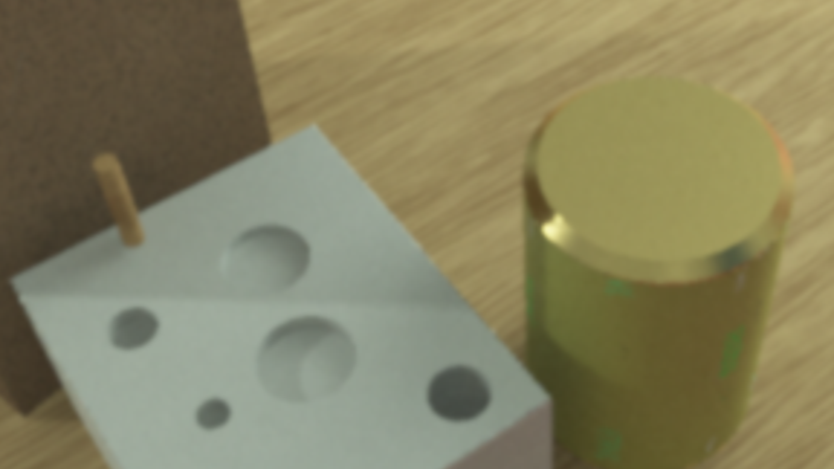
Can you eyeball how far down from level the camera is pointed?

52°

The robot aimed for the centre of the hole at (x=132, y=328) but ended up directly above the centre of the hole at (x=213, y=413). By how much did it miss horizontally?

0.04 m

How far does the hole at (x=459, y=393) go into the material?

0.02 m

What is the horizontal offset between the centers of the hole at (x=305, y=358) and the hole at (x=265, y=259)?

0.04 m

